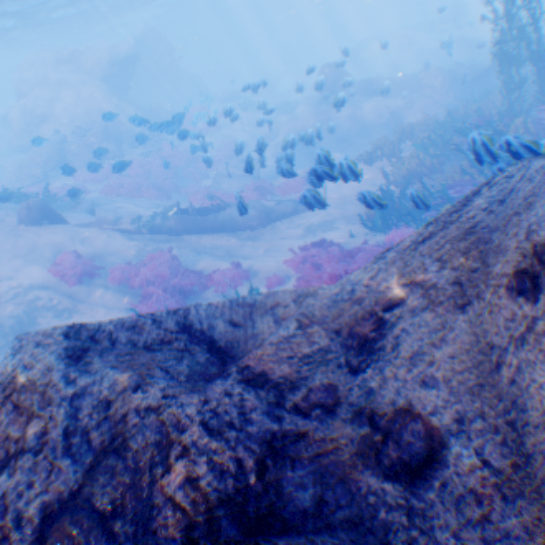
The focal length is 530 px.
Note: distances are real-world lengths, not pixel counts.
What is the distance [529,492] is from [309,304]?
1.76m

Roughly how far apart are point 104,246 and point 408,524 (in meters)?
15.0

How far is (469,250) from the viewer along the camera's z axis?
405 centimetres

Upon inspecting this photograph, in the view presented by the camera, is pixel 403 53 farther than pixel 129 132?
Yes

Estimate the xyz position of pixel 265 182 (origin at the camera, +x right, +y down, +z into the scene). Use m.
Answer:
(-0.41, -3.72, 21.25)

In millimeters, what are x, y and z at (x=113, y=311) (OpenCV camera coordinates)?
(-4220, 966, 13651)

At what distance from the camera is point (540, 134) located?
15.3 m

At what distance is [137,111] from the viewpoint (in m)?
31.5

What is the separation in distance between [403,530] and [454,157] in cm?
1566

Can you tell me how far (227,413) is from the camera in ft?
11.4

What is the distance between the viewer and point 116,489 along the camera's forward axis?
3.32m

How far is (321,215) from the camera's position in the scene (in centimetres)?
1733

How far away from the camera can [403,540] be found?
3.04 metres

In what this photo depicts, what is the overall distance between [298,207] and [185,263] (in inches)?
180

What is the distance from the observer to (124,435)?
3408 mm

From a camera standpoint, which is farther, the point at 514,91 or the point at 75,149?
the point at 75,149

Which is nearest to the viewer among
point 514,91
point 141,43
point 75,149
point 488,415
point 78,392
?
point 488,415

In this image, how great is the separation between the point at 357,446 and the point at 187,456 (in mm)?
982

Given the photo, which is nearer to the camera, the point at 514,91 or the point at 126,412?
the point at 126,412

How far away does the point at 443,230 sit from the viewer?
4.33m

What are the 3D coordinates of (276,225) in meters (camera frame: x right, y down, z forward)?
(0.02, -1.63, 17.43)

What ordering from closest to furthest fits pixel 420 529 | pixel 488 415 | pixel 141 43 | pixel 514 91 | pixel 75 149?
pixel 420 529
pixel 488 415
pixel 514 91
pixel 75 149
pixel 141 43

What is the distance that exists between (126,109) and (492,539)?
3187 centimetres
